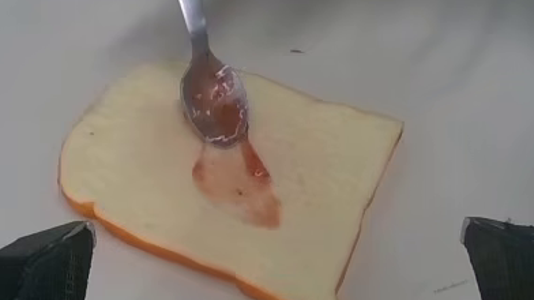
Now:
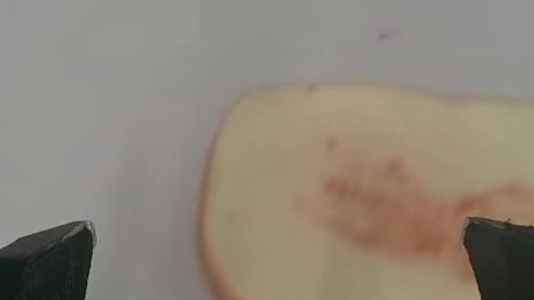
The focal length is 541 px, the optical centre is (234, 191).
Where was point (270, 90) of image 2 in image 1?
[175, 66]
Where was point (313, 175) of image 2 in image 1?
[171, 127]
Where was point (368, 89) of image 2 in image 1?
[251, 81]
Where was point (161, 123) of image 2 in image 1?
[83, 72]
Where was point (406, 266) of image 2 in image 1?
[207, 206]
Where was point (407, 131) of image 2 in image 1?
[266, 117]
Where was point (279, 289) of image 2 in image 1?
[98, 195]
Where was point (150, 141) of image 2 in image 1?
[68, 81]
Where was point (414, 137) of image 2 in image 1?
[269, 121]
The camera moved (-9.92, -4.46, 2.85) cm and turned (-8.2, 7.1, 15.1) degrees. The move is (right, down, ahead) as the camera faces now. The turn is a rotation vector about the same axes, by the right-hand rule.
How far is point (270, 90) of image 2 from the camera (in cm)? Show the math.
Match in image 1: (175, 66)
Lens distortion: small
Corrected for the turn = (175, 66) rotated by (8.2, -7.1, -15.1) degrees = (59, 8)
Disparity in x = 59 - 270 = -211 px
Pixels from centre = 59 - 234 = -175 px
Depth = (focal length × move right - pixels from centre × move ahead) / disparity = (541 × (-9.92) - (-175) × 2.85) / (-211) = (-5366.72 - (-498.75)) / (-211) = -4867.97 / (-211) = 23.1 cm
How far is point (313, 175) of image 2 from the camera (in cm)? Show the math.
Match in image 1: (171, 127)
Lens distortion: small
Corrected for the turn = (171, 127) rotated by (8.2, -7.1, -15.1) degrees = (74, 74)
Disparity in x = 74 - 313 = -239 px
Pixels from centre = 74 - 234 = -160 px
Depth = (focal length × move right - pixels from centre × move ahead) / disparity = (541 × (-9.92) - (-160) × 2.85) / (-239) = (-5366.72 - (-456)) / (-239) = -4910.72 / (-239) = 20.5 cm
